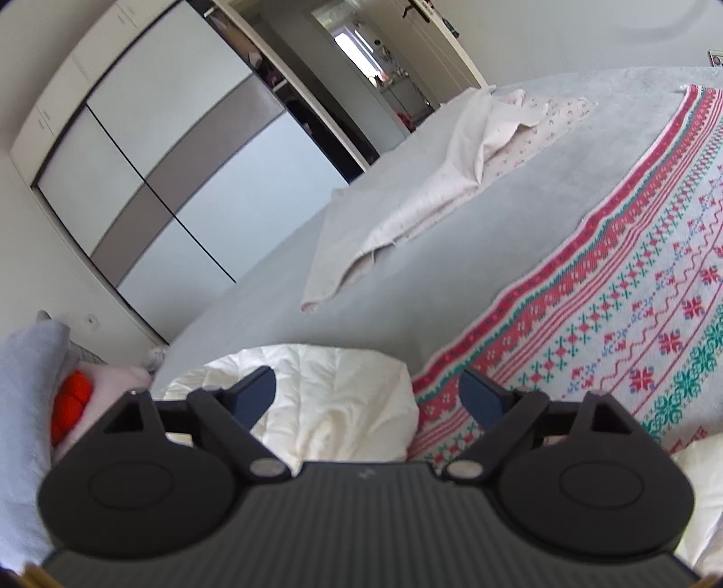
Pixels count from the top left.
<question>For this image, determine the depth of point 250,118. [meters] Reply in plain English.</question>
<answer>Seen from the camera, point 250,118 lies at a depth of 1.513 m.</answer>
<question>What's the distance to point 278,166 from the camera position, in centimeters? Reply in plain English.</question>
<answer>Relative to the camera, point 278,166 sits at a depth of 163.9 cm.</answer>
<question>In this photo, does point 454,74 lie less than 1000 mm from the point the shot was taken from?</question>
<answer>no</answer>
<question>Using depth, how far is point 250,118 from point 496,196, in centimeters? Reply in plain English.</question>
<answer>In the real scene, point 250,118 and point 496,196 are separated by 158.9 cm, point to point.</answer>
